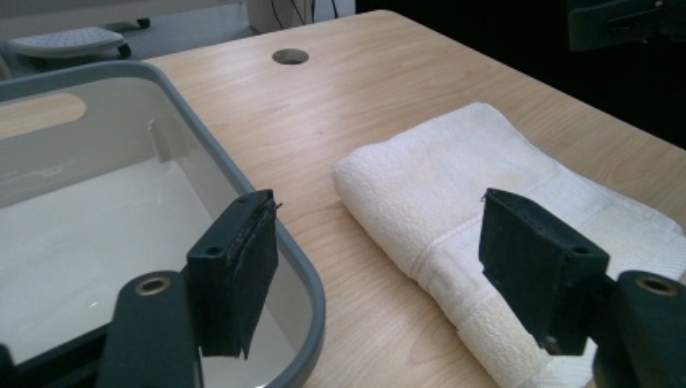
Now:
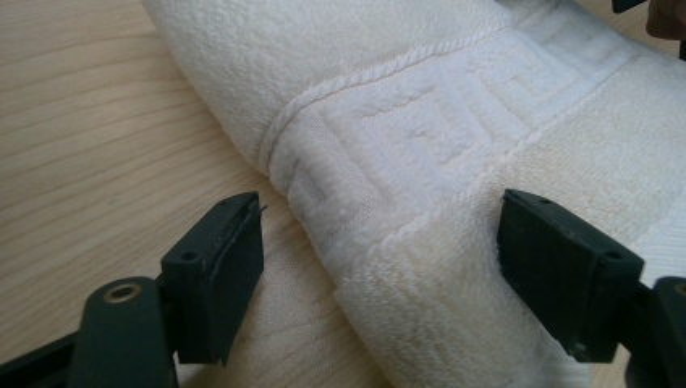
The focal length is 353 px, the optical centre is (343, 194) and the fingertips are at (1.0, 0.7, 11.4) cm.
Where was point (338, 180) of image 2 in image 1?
[454, 280]
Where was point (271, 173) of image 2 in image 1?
[418, 277]
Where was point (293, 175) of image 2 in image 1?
[432, 277]
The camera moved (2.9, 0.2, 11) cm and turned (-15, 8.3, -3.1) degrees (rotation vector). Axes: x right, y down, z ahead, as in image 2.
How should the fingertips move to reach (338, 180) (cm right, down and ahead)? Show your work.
In image 1: (454, 280)
Lens distortion: small
Corrected for the turn = (454, 280) rotated by (15, -8.3, 3.1) degrees = (395, 189)
Shift in x = 395 - 338 = 57 px
Pixels from centre = 395 - 343 = 52 px
Depth = (focal length × move right - pixels from centre × move ahead) / shift = (353 × 2.9 - 52 × 11) / 57 = (1023.7 - 572) / 57 = 451.7 / 57 = 7.9 cm
Right of the camera = (x - centre x) × depth / focal length = (338 - 343) × 7.9 / 353 = -0.1 cm
Down from the camera = (y - centre y) × depth / focal length = (180 - 194) × 7.9 / 353 = -0.3 cm
From the fingertips = (right, down, depth) - fingertips = (-0.1, -0.3, 7.9) - (1.0, 0.7, 11.4) = (-1.1, -1.0, -3.5) cm
Would closing now pinch that exact spot? no
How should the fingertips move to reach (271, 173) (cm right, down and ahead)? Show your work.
In image 1: (418, 277)
Lens distortion: small
Corrected for the turn = (418, 277) rotated by (15, -8.3, 3.1) degrees = (362, 185)
Shift in x = 362 - 271 = 91 px
Pixels from centre = 362 - 343 = 19 px
Depth = (focal length × move right - pixels from centre × move ahead) / shift = (353 × 2.9 - 19 × 11) / 91 = (1023.7 - 209) / 91 = 814.7 / 91 = 9.0 cm
Right of the camera = (x - centre x) × depth / focal length = (271 - 343) × 9.0 / 353 = -1.8 cm
Down from the camera = (y - centre y) × depth / focal length = (173 - 194) × 9.0 / 353 = -0.5 cm
From the fingertips = (right, down, depth) - fingertips = (-1.8, -0.5, 9.0) - (1.0, 0.7, 11.4) = (-2.8, -1.2, -2.4) cm
Would closing now pinch that exact spot? no
